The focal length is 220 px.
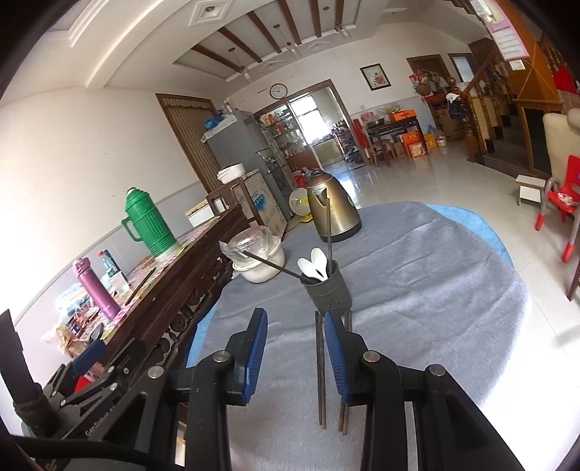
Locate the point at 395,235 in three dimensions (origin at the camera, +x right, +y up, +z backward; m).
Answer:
(0.286, 0.056, -0.581)

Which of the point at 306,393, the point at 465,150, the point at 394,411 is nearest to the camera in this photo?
the point at 394,411

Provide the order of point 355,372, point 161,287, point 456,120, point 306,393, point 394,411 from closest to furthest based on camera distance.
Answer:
point 394,411 → point 355,372 → point 306,393 → point 161,287 → point 456,120

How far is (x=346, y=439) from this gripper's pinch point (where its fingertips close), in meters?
0.242

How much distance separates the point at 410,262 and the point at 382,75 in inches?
185.98

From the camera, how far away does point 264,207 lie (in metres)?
2.425

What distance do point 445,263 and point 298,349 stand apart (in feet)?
1.166

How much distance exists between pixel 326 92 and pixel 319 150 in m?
1.338

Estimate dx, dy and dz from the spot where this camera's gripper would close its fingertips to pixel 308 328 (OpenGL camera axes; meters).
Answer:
(0.030, -0.115, -0.316)

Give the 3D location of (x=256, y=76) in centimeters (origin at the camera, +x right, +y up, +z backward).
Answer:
(-73.8, 349.9, -328.4)

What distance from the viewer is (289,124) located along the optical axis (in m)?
4.075

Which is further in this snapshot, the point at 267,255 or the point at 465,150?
the point at 465,150

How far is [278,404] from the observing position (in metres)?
0.313

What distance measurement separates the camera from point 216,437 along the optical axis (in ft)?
0.151

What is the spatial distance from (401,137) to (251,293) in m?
4.177

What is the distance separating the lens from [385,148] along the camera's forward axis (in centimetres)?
364.9

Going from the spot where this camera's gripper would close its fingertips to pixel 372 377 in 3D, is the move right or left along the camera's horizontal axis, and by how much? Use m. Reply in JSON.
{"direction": "right", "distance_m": 0.028}

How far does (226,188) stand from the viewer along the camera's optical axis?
171.1cm

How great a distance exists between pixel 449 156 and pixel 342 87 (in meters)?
2.427

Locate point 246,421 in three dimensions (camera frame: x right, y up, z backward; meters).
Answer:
(-0.083, -0.288, -0.303)

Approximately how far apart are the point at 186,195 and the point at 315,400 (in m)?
2.372

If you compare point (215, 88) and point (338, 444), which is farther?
point (215, 88)

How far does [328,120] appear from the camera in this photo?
406.7cm

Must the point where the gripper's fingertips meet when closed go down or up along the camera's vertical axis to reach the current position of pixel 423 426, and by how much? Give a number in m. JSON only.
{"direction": "down", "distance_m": 0.023}

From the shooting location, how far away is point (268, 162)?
297.9cm

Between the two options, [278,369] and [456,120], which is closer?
[278,369]

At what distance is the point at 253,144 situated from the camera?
8.820ft
